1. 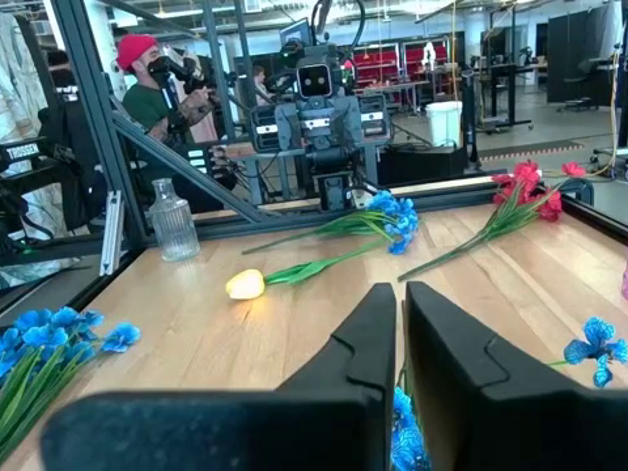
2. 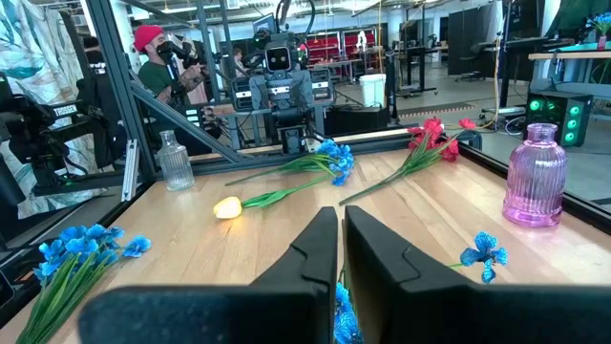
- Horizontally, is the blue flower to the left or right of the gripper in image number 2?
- left
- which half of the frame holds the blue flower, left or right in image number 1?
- left
